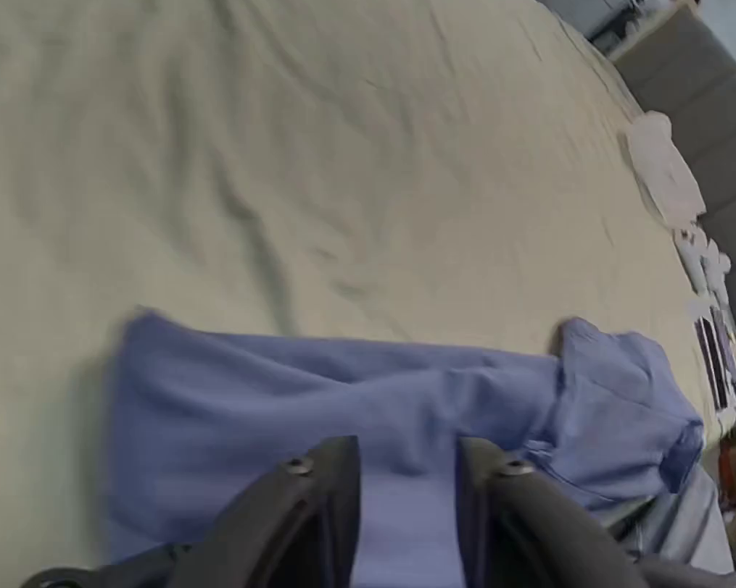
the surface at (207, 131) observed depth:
21.6 cm
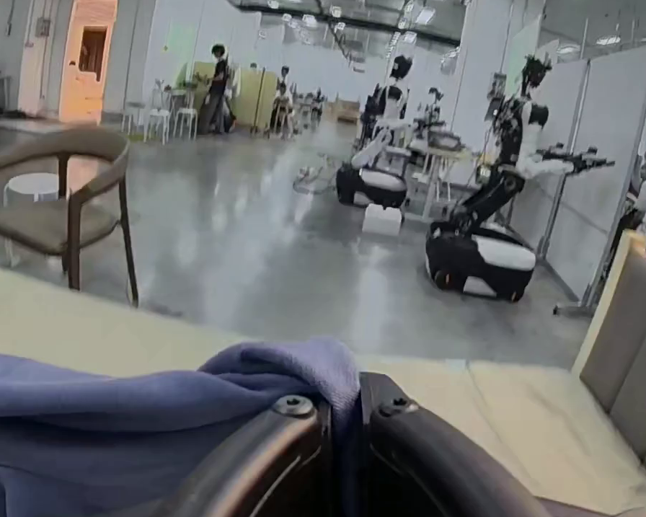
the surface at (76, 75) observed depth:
602.5 cm
